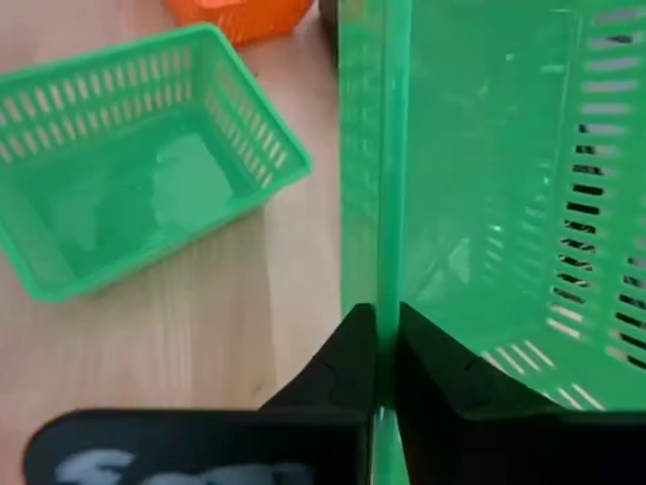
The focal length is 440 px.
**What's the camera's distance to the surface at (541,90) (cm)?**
Looks like 17 cm.

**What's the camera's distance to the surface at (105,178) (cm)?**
Looks like 26 cm.

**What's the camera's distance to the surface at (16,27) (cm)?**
Looks like 28 cm.

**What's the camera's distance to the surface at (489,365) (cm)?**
Looks like 7 cm.

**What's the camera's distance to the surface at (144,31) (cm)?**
Looks like 31 cm.

